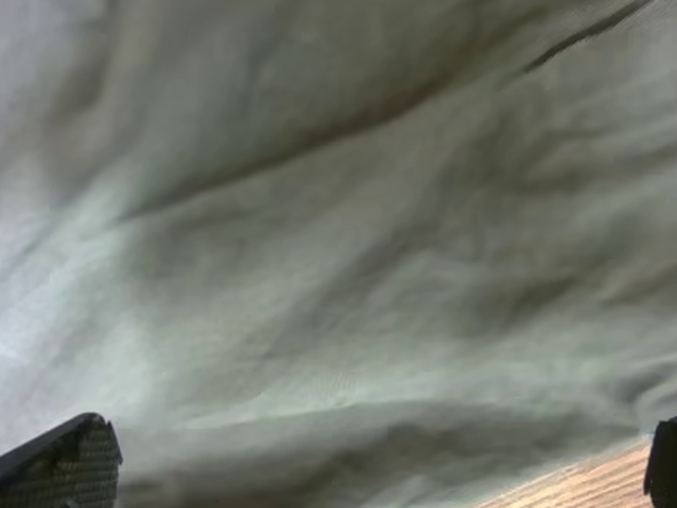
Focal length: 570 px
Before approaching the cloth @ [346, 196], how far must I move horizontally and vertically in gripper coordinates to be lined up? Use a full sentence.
Aligning the claw with the cloth @ [346, 196] in the gripper's frame takes 0.9 cm to the left and 2.4 cm up.
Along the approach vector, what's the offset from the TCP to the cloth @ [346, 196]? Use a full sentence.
In the pointing direction, the distance still to close between the jaws and the cloth @ [346, 196] is 5.3 cm.
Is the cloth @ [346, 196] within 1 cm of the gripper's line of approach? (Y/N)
N
